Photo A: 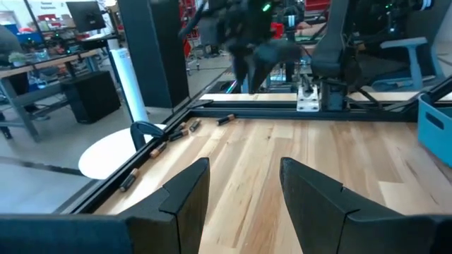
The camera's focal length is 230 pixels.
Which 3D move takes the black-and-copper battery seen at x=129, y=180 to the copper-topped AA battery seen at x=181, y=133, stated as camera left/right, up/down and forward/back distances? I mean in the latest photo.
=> Right by 6 centimetres, then up by 8 centimetres, then forward by 14 centimetres
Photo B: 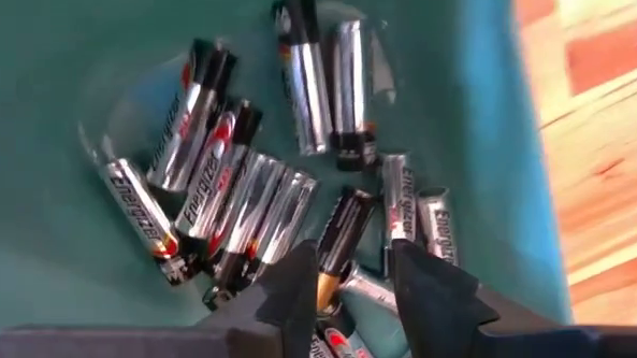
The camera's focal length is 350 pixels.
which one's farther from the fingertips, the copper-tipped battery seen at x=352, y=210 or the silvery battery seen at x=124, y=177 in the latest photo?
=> The silvery battery
